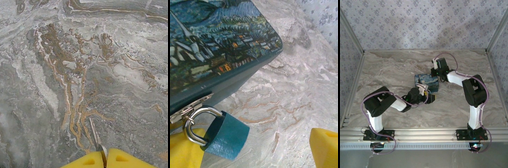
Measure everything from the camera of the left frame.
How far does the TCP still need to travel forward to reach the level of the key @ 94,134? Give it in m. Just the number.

0.063

